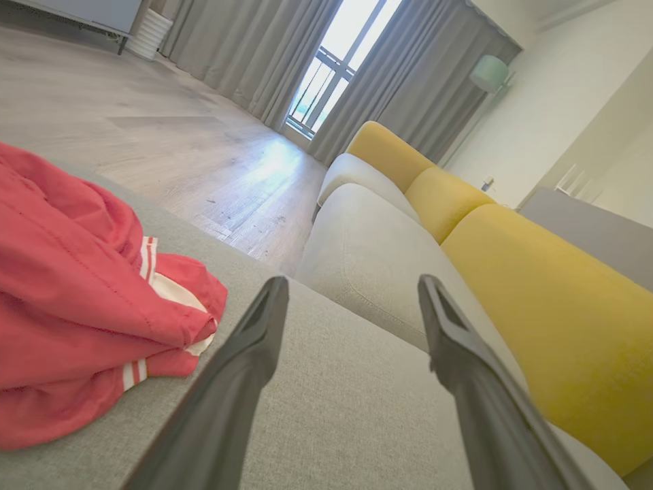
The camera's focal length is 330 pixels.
Is point x=9, y=246 more in the foreground than point x=90, y=139? Yes or no?
Yes.
Range to point x=43, y=438 (cm)? Number only.
16
how far is it point x=357, y=55 to point x=425, y=19
Use cm. Number only.
72
